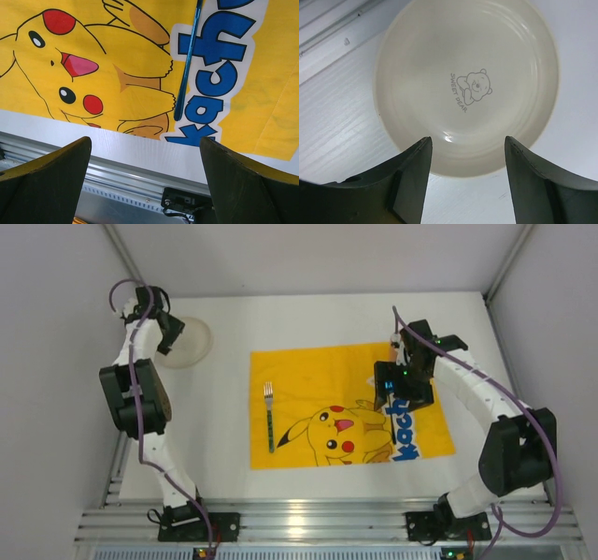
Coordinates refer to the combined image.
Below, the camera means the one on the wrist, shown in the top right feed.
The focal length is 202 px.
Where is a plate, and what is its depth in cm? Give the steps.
Location: (466, 69)
Endpoints: (373, 84), (558, 84)
Apparent size = 558 - 373 = 185 px
Real size ~ 22.5 cm
Depth = focal length * real size / apparent size = 202 * 22.5 / 185 = 24.6 cm
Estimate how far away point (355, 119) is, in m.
0.201
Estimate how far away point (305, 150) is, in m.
0.195
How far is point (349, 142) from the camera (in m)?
0.205
